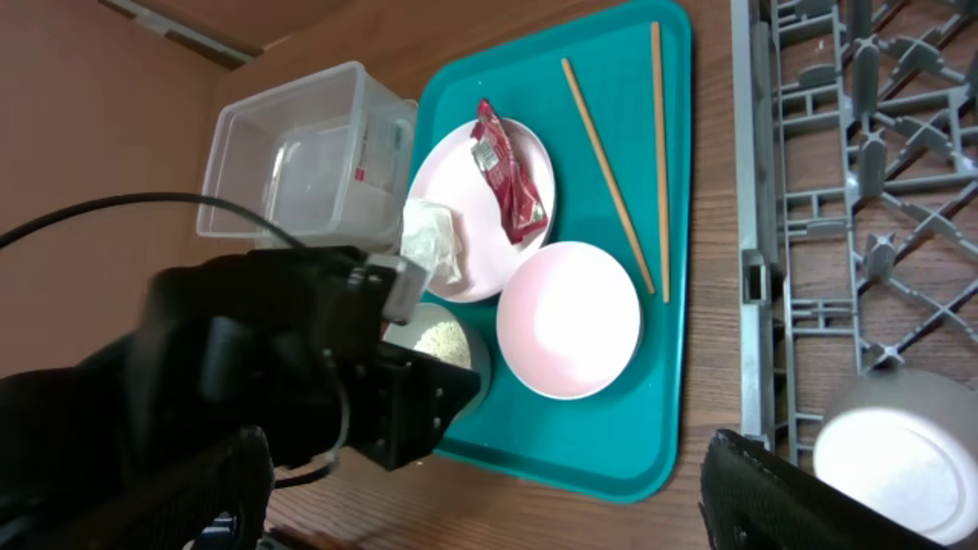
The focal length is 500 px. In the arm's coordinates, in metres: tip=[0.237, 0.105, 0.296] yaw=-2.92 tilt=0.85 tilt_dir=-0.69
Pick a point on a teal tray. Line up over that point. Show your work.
Teal tray: pixel (592, 445)
Spot straight below the gripper: (741, 402)
Gap right in the picture ≈ -0.112 m
Gap up in the picture ≈ -0.036 m
Picture right, in the arm's axes = (cos(yaw), sin(yaw)) = (cos(-2.92), sin(-2.92)) = (-0.976, -0.220)
Picture up, in the arm's axes = (-sin(yaw), cos(yaw)) = (0.220, -0.976)
Move = gap right × picture right + gap up × picture up = -0.112 × (-0.976, -0.220) + (-0.036) × (0.220, -0.976) = (0.101, 0.060) m
Goal = tip + move = (0.237, 0.105) + (0.101, 0.060) = (0.338, 0.165) m
Distance to move = √(0.101² + 0.060²) = 0.117 m
Lined up to begin with (within 0.02 m)? 0.117 ≥ 0.02, so no
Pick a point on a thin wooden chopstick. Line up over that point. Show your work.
Thin wooden chopstick: pixel (569, 71)
Spot straight below the gripper: (741, 402)
Gap right in the picture ≈ -0.118 m
Gap up in the picture ≈ 0.297 m
Picture right, in the arm's axes = (cos(yaw), sin(yaw)) = (cos(-2.92), sin(-2.92)) = (-0.976, -0.220)
Picture up, in the arm's axes = (-sin(yaw), cos(yaw)) = (0.220, -0.976)
Move = gap right × picture right + gap up × picture up = -0.118 × (-0.976, -0.220) + 0.297 × (0.220, -0.976) = (0.181, -0.264) m
Goal = tip + move = (0.237, 0.105) + (0.181, -0.264) = (0.418, -0.159) m
Distance to move = √(0.181² + (-0.264)²) = 0.320 m
Lined up to begin with (within 0.02 m)? 0.320 ≥ 0.02, so no
